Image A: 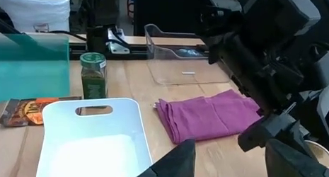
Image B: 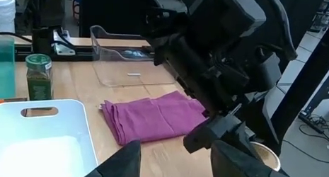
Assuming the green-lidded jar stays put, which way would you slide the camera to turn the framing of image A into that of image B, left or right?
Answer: Right.
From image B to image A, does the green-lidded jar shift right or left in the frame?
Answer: Right.
